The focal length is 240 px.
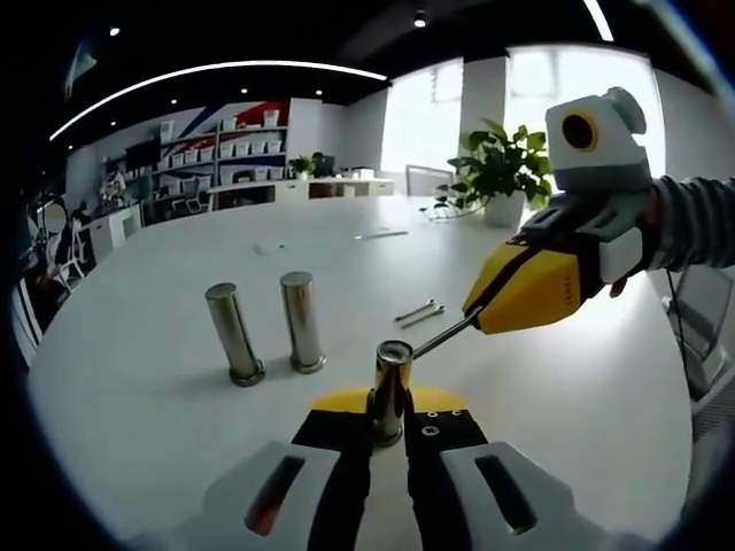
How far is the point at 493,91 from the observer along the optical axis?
192.8cm

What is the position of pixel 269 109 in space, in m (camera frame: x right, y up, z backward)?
(-2.468, 3.702, -3.871)

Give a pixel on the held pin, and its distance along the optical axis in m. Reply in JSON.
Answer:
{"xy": [391, 390], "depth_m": 0.091}

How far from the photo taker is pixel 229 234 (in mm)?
440

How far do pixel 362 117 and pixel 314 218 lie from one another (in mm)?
5052

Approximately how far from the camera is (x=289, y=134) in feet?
13.844

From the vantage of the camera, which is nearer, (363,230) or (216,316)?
(216,316)

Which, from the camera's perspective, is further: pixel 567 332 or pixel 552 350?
pixel 567 332

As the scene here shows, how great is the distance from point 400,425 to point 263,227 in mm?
519

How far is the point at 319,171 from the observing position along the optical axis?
3.375 m

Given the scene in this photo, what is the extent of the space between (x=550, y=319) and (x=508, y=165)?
28.22 inches

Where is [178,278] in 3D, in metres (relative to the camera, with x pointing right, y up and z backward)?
(-0.286, 0.004, -0.251)

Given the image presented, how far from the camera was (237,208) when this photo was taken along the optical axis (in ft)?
2.487

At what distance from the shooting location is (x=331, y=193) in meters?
3.635

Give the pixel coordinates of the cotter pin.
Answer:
[443,335]

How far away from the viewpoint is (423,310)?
0.775 feet

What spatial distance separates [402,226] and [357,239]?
0.528ft

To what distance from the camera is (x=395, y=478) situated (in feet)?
0.298

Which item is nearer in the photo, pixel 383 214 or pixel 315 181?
pixel 383 214
